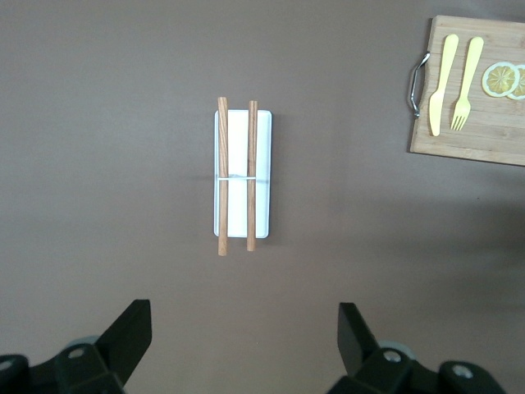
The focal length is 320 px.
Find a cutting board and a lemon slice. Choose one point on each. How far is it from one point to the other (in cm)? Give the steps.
Cutting board: at (490, 135), depth ≈ 56.9 cm
Lemon slice: at (500, 81), depth ≈ 55.5 cm
Gap across the image ≈ 9.3 cm
Depth gap = 56.9 − 55.5 = 1.4 cm
Total distance = √(gap across the image² + depth gap²) = √(9.3² + 1.4²) = 9.4 cm
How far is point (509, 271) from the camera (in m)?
0.609
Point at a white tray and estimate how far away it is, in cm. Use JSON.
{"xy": [238, 116], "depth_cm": 58.7}
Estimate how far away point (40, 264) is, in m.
0.646
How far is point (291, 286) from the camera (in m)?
0.631
